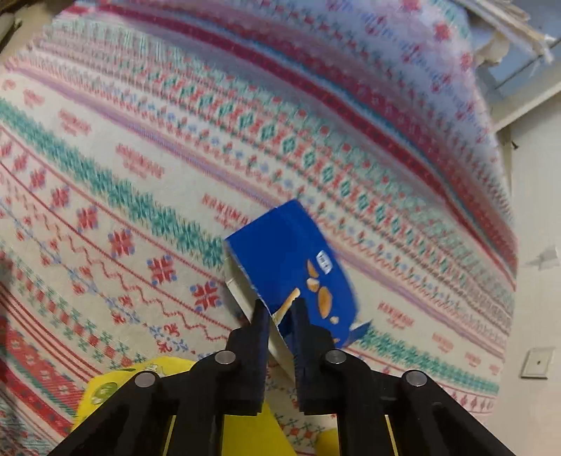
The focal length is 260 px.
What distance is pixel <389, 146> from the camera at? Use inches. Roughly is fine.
8 inches
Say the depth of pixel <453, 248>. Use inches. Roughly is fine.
9 inches
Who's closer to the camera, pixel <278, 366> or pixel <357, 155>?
pixel <278, 366>
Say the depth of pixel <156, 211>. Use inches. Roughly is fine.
6 inches
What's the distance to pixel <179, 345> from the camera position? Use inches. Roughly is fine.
5 inches
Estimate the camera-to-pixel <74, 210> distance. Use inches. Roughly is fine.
5 inches
